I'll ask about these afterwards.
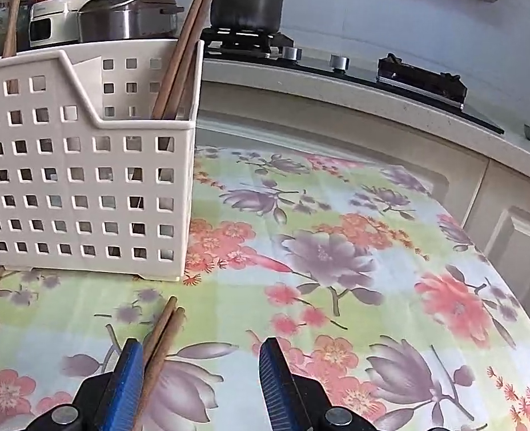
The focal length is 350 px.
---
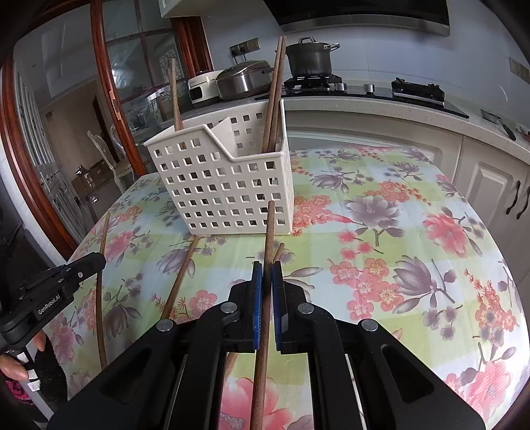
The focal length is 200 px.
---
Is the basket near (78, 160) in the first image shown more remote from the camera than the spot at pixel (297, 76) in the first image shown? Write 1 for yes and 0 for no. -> 0
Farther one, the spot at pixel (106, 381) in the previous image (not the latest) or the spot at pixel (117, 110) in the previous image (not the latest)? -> The spot at pixel (117, 110) in the previous image (not the latest).
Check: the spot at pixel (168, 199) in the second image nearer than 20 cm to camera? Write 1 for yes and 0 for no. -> 0
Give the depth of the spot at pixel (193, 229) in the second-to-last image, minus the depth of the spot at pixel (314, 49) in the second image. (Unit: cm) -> -31.4 cm.
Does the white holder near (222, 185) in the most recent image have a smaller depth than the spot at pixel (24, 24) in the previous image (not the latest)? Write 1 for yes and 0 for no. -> 1
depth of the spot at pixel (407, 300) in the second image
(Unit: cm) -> About 15.0 cm.
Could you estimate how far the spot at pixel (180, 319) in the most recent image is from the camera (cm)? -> About 18.2 cm.
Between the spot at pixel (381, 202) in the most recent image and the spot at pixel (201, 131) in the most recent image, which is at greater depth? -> The spot at pixel (381, 202) in the most recent image.
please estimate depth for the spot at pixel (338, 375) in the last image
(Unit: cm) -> About 4.3 cm.
